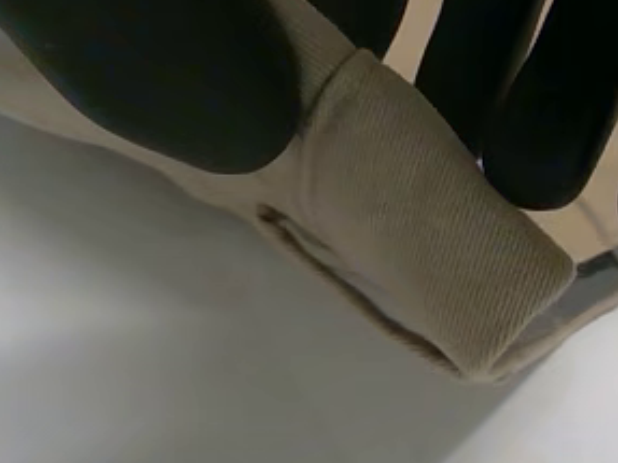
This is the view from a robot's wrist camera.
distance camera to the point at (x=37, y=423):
18.5cm.
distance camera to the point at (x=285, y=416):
21.4cm.
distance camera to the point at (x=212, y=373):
21.3cm.
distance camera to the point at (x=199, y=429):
20.1cm.
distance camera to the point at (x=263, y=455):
20.5cm.
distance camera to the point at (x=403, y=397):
23.7cm.
